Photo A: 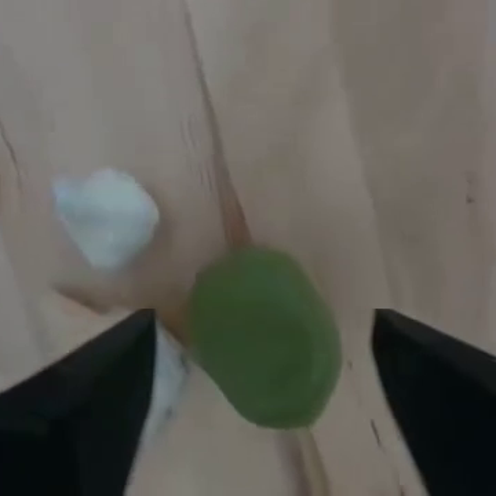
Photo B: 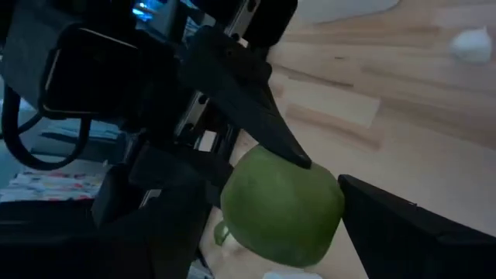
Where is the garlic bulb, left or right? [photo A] Left
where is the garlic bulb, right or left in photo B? Right
